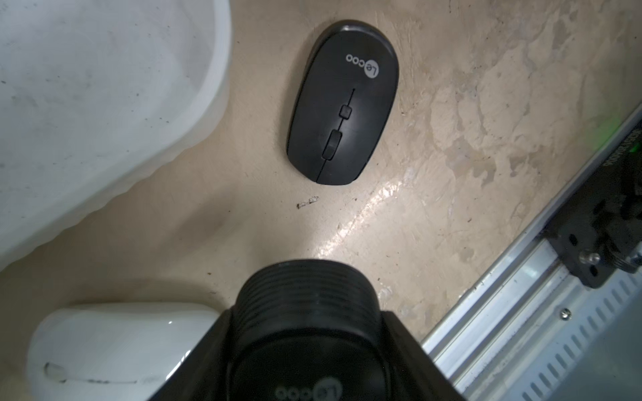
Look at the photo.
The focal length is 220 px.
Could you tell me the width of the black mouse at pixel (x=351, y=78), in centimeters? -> 5.5
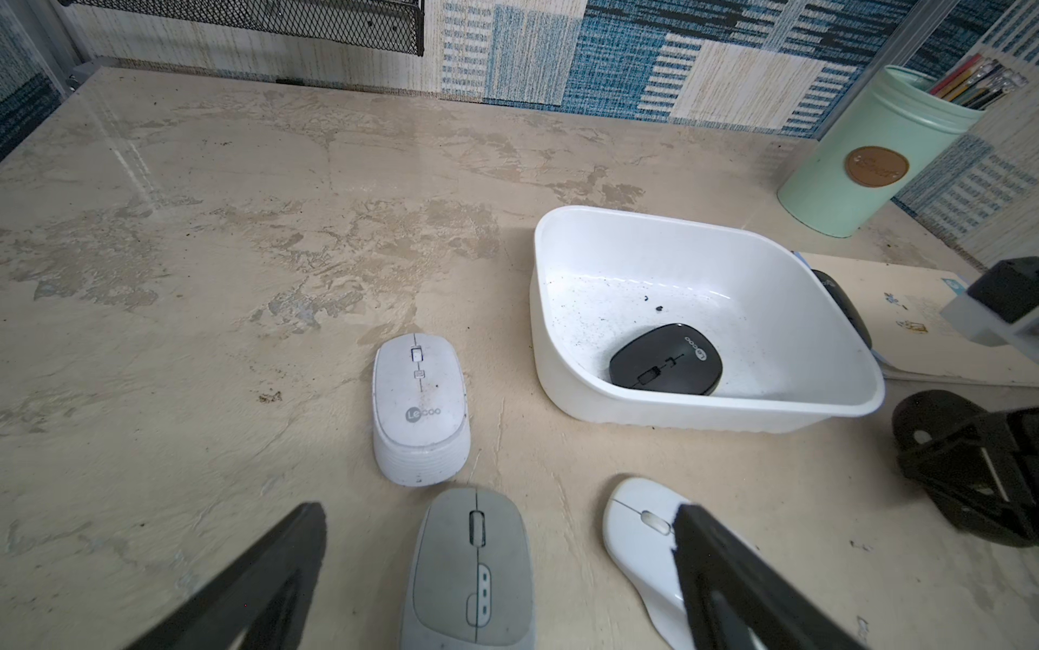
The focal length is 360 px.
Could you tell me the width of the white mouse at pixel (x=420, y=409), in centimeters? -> 5.4
